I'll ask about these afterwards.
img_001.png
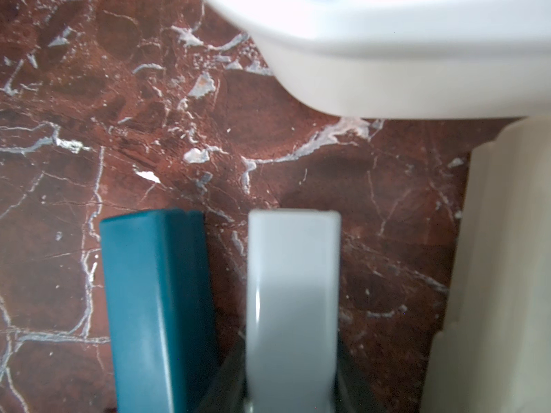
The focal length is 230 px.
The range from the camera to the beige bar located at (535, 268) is 0.053 m.
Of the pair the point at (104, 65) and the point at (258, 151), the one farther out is the point at (104, 65).
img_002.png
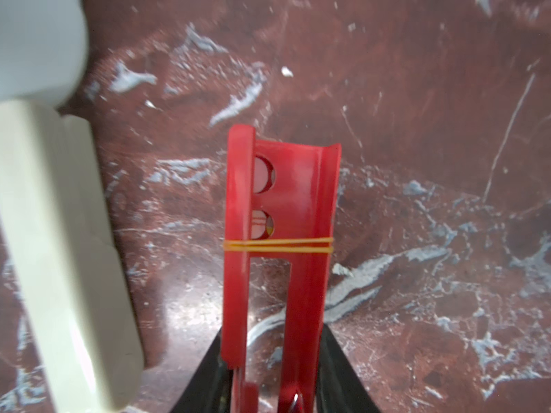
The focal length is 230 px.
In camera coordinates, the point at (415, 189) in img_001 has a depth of 0.091 m.
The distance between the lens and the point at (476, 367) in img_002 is 0.126 m.
